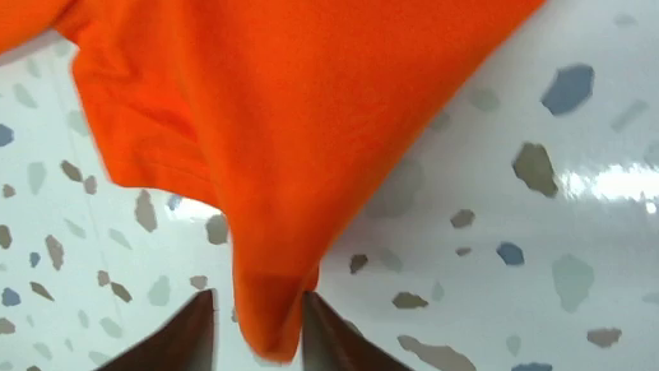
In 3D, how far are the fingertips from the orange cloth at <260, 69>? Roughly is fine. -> 7 cm away.
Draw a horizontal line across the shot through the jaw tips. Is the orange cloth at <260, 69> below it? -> No.
